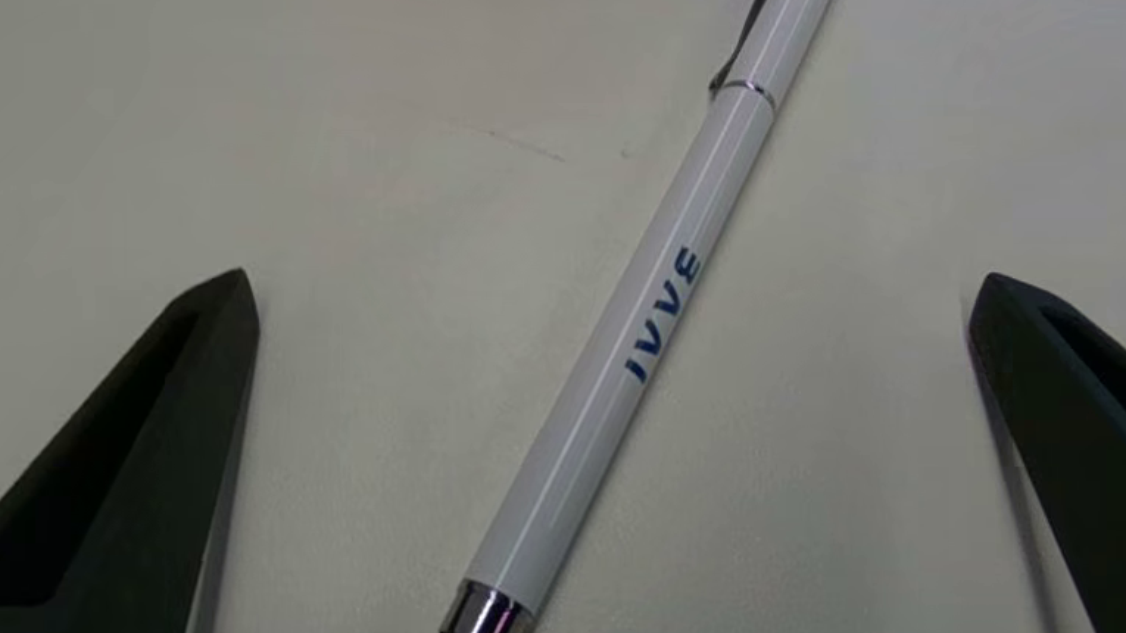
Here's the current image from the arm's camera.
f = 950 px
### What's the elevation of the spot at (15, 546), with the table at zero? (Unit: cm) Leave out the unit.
3.5

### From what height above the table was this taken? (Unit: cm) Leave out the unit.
11.2

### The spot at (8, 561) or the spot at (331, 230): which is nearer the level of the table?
spot at (331, 230)

